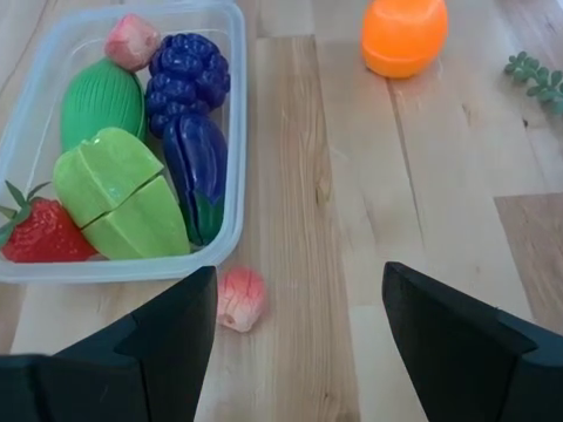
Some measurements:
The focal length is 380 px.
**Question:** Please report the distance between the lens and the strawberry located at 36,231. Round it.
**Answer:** 0.16 meters

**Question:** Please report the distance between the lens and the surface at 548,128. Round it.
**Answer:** 0.24 meters

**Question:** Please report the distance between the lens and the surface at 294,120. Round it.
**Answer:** 0.25 meters

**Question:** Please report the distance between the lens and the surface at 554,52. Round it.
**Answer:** 0.26 meters

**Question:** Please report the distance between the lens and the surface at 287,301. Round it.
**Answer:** 0.19 meters

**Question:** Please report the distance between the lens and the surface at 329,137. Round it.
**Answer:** 0.24 meters

